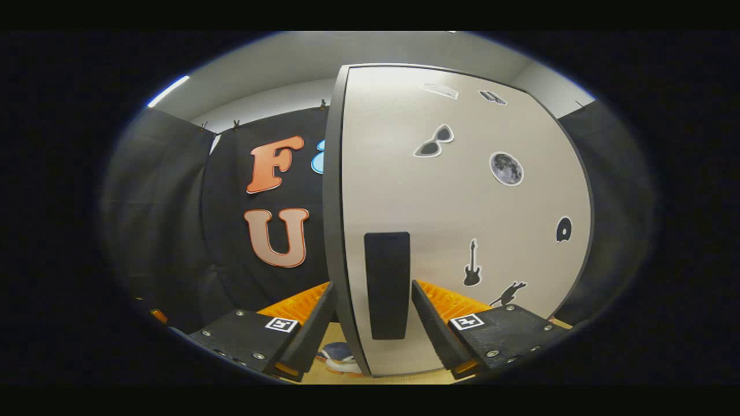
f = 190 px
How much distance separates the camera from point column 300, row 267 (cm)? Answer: 69.9
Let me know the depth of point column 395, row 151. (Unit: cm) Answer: 16.8
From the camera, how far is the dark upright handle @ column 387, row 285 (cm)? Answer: 15.1
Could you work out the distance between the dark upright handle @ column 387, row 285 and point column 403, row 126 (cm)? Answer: 17.8
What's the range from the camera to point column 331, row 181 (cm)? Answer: 17.2
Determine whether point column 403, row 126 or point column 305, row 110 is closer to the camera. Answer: point column 403, row 126
